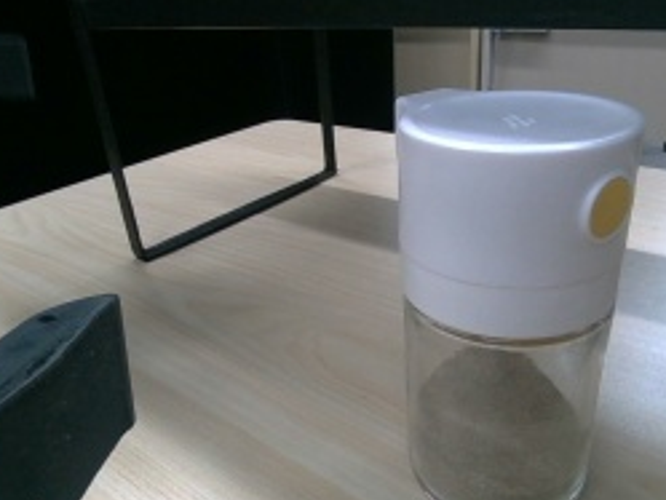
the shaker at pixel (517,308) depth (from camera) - 14 cm
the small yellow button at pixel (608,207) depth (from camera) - 13 cm
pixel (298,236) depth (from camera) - 40 cm
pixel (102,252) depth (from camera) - 41 cm
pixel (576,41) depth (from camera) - 157 cm
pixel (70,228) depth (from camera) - 45 cm
